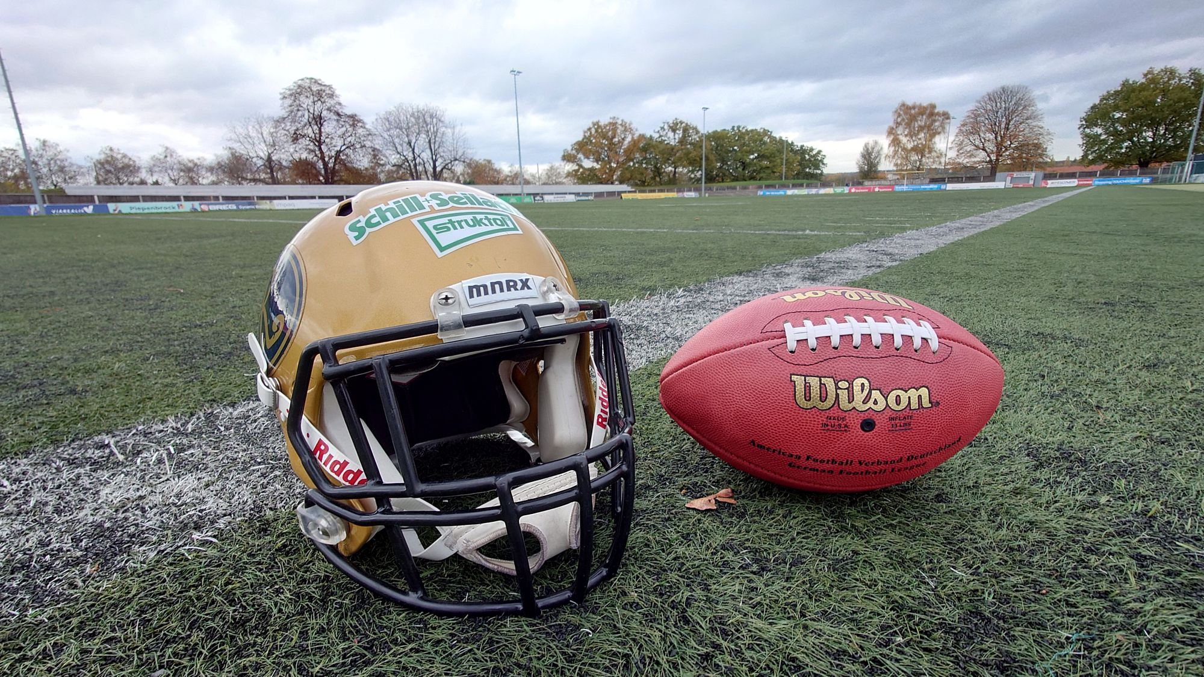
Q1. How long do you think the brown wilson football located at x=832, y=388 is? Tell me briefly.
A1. About 10.8 inches.

